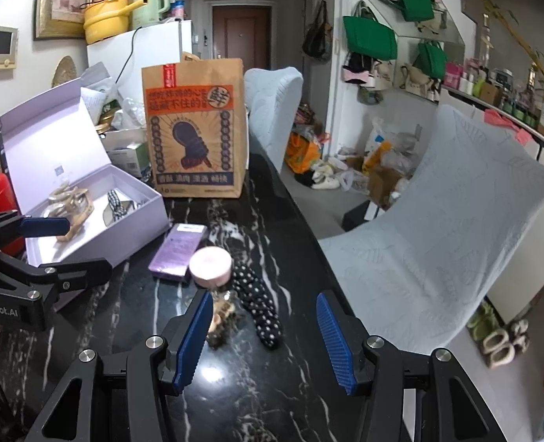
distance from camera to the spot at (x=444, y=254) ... 54.0 cm.
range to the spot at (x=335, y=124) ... 192.7 cm.
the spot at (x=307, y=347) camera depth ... 21.3 cm.
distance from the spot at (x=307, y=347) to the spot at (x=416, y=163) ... 194.2 cm.
